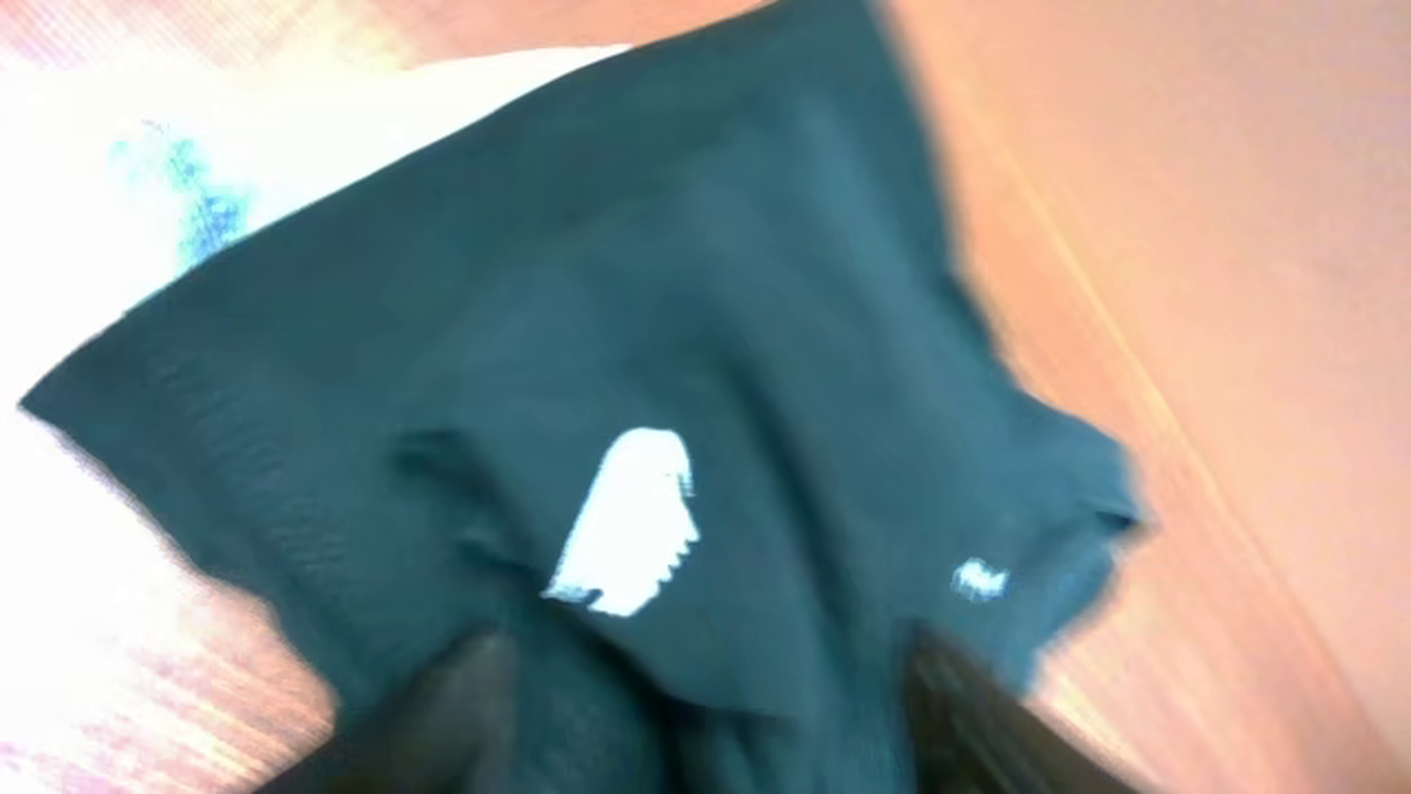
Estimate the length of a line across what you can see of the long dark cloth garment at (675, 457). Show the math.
Actual span ≈ 22.3 cm
Endpoints: (314, 663), (964, 293)
Span in the image = √((964 − 314)² + (663 − 293)²) = 748 px
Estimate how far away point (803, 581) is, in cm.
18.2
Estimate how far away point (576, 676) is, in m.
0.165
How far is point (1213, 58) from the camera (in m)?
0.349
